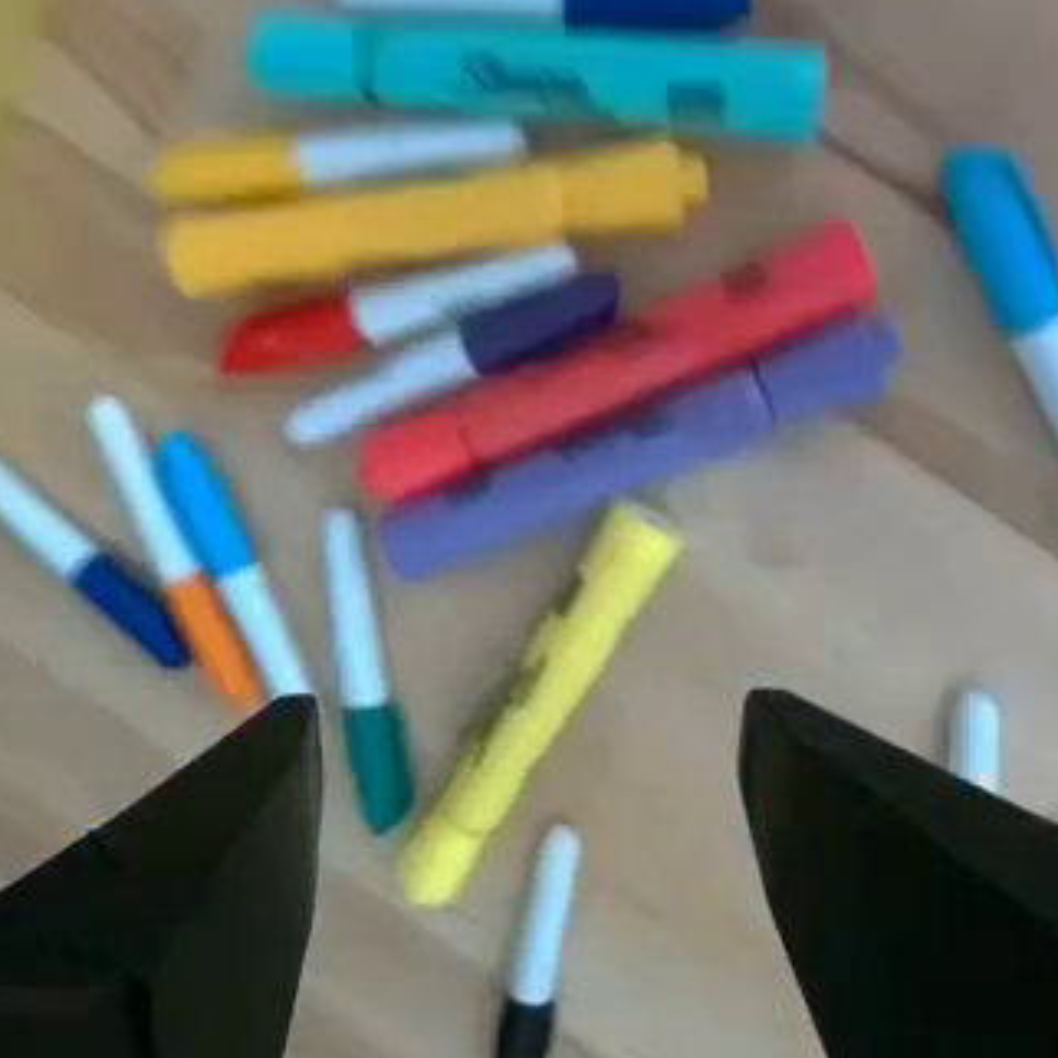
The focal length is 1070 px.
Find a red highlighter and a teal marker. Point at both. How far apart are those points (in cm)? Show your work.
Red highlighter: pixel (625, 359), depth ≈ 23.0 cm
Teal marker: pixel (540, 77), depth ≈ 21.8 cm
Gap in the image plane ≈ 5.9 cm
Depth gap = 23.0 − 21.8 = 1.2 cm
Total distance = √(gap in the image plane² + depth gap²) = √(5.9² + 1.2²) = 6.0 cm
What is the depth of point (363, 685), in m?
0.276
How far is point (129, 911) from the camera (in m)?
0.063
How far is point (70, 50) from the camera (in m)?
0.256
